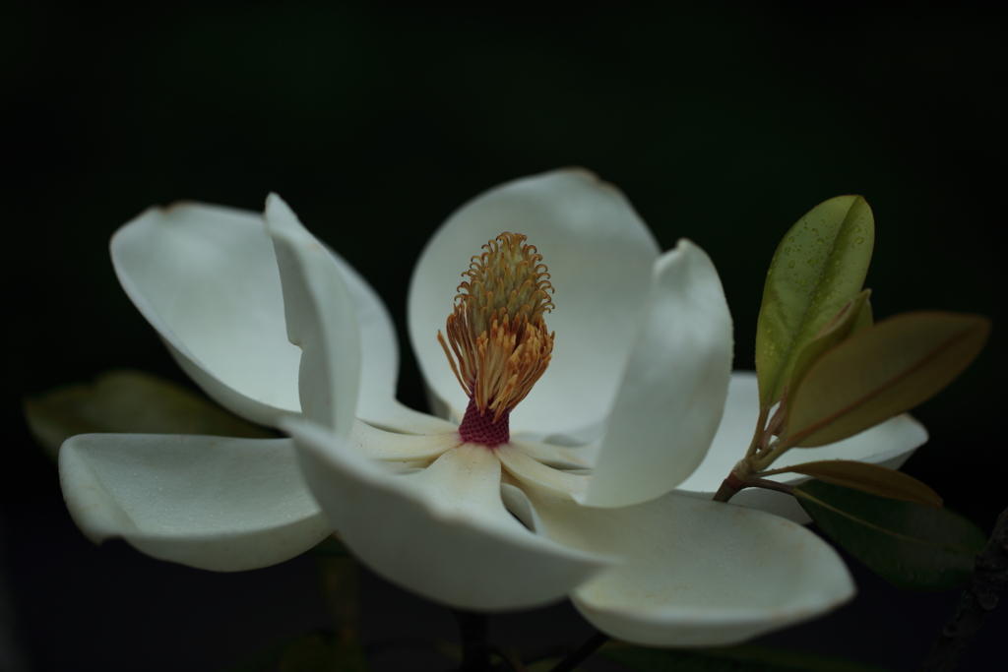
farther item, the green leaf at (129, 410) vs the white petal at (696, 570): the green leaf
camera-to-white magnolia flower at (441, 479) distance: 31.1 centimetres
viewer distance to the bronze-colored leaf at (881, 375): 26.2 centimetres
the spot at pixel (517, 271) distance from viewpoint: 33.6 centimetres
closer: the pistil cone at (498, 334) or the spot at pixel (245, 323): the pistil cone at (498, 334)
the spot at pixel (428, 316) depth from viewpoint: 41.3 centimetres
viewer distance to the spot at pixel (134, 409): 39.7 centimetres
